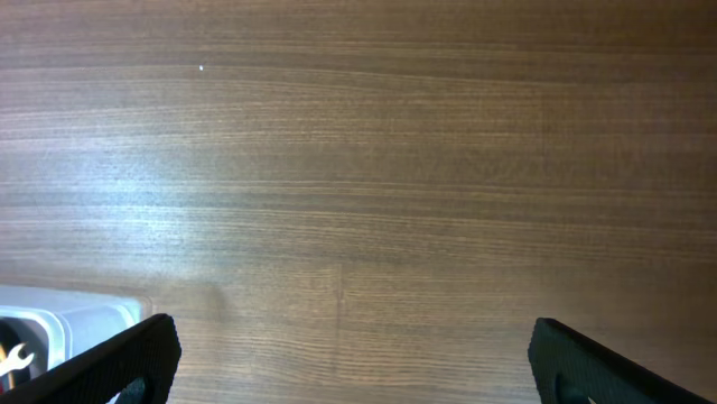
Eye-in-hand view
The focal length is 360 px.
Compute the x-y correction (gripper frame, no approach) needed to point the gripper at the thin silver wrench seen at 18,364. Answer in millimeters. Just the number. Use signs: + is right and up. -293, -187
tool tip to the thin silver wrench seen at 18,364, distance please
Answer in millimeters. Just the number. 379
